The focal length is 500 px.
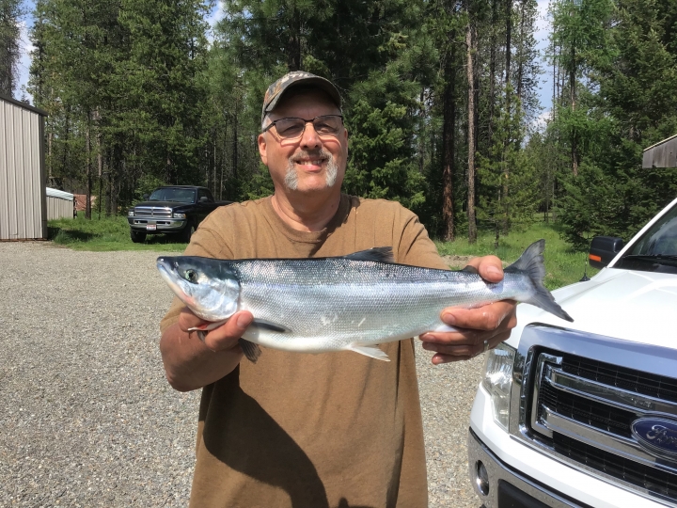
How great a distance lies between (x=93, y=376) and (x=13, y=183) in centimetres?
1841

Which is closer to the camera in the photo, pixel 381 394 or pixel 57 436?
pixel 381 394

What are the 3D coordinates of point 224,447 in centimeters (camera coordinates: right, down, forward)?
(-50, 85, 219)

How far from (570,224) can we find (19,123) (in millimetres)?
24106

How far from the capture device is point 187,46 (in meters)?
36.4

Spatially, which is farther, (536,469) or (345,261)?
(536,469)

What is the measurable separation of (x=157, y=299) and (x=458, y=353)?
33.1ft

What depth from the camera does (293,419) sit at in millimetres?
2152

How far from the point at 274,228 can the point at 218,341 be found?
2.42 ft

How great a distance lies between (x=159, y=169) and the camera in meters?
36.3

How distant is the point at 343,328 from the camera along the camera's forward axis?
6.88ft

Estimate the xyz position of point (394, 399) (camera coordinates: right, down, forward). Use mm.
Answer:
(259, 672, 2301)

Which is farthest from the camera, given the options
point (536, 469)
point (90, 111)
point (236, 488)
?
point (90, 111)

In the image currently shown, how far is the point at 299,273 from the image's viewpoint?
2.12m

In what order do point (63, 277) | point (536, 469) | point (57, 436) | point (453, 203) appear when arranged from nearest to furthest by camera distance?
1. point (536, 469)
2. point (57, 436)
3. point (63, 277)
4. point (453, 203)

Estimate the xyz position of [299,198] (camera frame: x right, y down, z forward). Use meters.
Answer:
(-0.19, -0.27, 2.36)

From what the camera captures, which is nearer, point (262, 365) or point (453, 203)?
point (262, 365)

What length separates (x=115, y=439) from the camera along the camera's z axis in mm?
4840

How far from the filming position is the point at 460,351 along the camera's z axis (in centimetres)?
214

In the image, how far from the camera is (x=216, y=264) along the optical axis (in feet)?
6.73

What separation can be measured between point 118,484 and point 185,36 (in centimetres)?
3677

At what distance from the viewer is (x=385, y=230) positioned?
247cm

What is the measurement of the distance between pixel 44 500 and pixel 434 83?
24.8 meters
